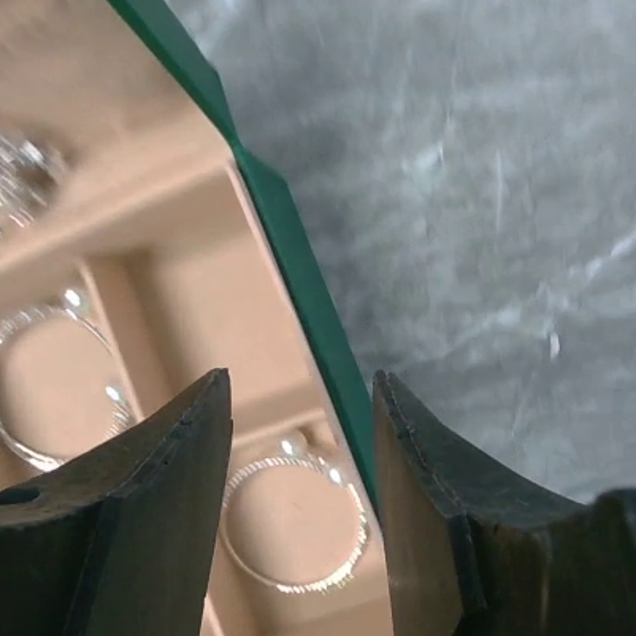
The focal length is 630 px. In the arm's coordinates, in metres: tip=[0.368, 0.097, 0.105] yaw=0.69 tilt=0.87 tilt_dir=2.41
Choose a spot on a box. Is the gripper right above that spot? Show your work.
Box: pixel (35, 34)
Spot straight below the gripper: (328, 367)
Offset right in the picture ~ -0.061 m
Offset up in the picture ~ 0.084 m
Picture right, in the arm's axes = (cos(yaw), sin(yaw)) = (cos(0.69), sin(0.69)) = (0.771, 0.637)
Picture up, in the arm's axes = (-sin(yaw), cos(yaw)) = (-0.637, 0.771)
Move = offset right * picture right + offset up * picture up = -0.061 * (0.771, 0.637) + 0.084 * (-0.637, 0.771) = (-0.101, 0.026) m
Target = tip + move = (0.368, 0.097) + (-0.101, 0.026) = (0.267, 0.123) m
Distance to move = sqrt((-0.101)**2 + 0.026**2) = 0.104 m
Lined up (within 0.02 m)? 0.104 >= 0.02, so no
